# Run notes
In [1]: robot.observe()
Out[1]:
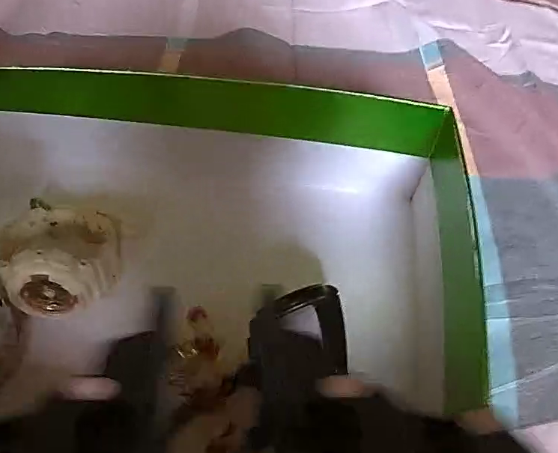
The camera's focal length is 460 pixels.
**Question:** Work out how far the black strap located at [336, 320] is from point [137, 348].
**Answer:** 12.7 cm.

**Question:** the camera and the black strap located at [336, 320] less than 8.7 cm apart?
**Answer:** No.

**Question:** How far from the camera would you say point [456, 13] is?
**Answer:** 38.9 cm.

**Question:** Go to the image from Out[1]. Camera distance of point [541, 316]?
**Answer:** 22.7 cm.

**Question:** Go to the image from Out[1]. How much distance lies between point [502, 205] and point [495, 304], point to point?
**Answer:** 6.8 cm.

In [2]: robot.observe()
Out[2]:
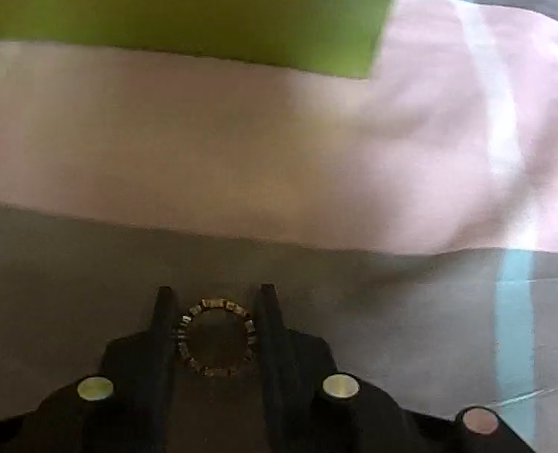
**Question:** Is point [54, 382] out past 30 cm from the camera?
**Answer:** No.

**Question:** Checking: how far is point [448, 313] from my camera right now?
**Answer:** 13.6 cm.

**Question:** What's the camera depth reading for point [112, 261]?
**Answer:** 13.3 cm.

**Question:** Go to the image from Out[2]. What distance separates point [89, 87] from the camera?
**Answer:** 15.8 cm.

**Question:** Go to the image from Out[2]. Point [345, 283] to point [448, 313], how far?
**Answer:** 3.5 cm.

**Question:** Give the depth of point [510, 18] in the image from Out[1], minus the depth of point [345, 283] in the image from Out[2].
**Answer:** 26.0 cm.

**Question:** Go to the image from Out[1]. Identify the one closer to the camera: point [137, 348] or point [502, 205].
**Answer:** Point [137, 348].

